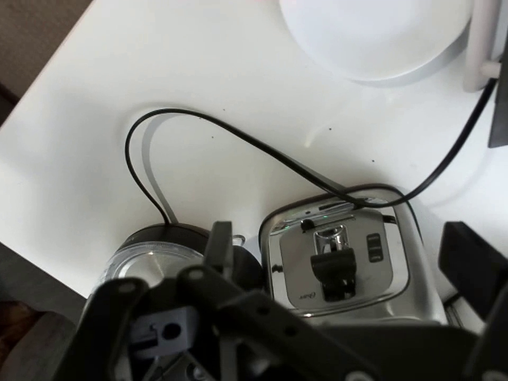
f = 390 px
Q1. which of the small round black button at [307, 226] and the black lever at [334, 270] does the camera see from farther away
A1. The small round black button.

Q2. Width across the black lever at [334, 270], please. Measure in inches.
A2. 1.3 in.

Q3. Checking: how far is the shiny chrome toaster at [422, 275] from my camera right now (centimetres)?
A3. 32.7 cm.

